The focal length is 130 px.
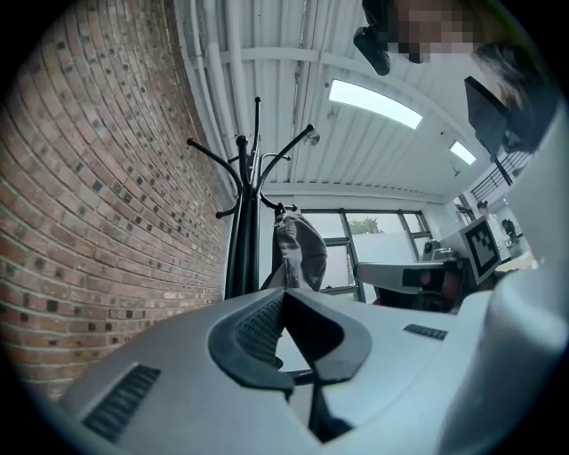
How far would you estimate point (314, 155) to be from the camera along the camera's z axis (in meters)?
1.841

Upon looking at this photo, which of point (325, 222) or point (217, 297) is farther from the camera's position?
point (325, 222)

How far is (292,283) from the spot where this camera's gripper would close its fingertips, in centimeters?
11.2

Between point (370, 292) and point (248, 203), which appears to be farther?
point (370, 292)

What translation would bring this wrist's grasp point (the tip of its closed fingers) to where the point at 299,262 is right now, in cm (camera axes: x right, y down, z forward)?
(1.8, 1.5, 12.6)

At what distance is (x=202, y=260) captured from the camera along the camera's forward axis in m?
1.150

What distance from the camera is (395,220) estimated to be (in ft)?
7.922

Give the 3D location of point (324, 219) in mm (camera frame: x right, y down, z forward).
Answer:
(747, -94, 2416)

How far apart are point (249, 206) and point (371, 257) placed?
8.284 feet

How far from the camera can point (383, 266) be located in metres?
0.125

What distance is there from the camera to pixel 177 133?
27.64 inches

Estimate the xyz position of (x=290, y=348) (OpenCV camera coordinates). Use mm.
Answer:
(75, 1638, 1392)

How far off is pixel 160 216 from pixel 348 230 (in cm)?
255.8

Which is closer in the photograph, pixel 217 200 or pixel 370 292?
pixel 217 200

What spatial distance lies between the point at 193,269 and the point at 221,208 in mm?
914

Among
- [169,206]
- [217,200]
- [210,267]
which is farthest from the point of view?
[217,200]

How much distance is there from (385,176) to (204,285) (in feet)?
10.727

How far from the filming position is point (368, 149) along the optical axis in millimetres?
1681

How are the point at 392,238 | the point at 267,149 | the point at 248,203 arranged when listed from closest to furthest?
the point at 248,203
the point at 267,149
the point at 392,238

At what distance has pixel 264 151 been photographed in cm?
174.2

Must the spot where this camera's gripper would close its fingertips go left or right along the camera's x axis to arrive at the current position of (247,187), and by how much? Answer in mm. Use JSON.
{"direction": "left", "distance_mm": 91}

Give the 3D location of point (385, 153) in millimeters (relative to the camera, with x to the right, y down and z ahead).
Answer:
(1610, -1148, 1690)

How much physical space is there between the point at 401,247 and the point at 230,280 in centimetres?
315.0

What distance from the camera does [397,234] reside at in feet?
7.504

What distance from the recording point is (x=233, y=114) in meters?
1.038

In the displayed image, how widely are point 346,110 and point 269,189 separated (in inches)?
62.96

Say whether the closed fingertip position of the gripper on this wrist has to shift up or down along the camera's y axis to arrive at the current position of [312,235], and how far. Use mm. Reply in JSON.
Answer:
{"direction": "up", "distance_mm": 31}
